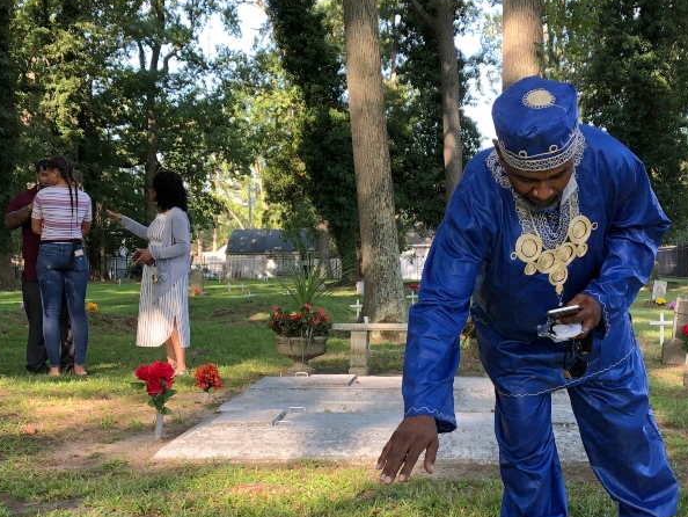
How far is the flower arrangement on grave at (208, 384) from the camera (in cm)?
584.8
